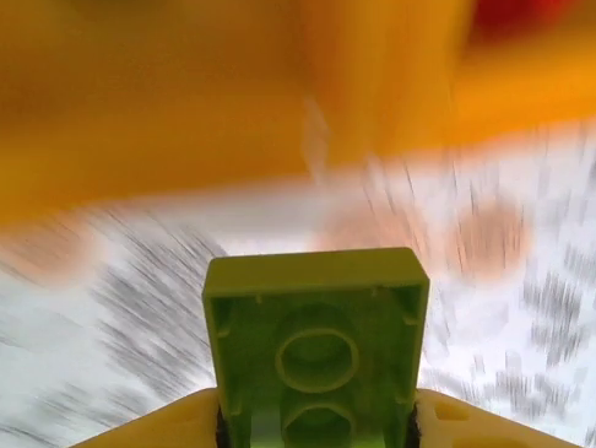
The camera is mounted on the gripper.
i need the depth for the blurred orange bins seen at [157, 92]
In mm, please. Roughly is fine.

144

Point [260, 205] vs the lime brick seen at [317, 300], which is nearer the lens?

lime brick seen at [317, 300]

Point [256, 258] is how far from the blurred orange bins seen at [157, 92]? In mm, please. Roughly is fine.

89

Distance from camera: which is greater, point [532, 84] or point [180, 231]?

point [180, 231]

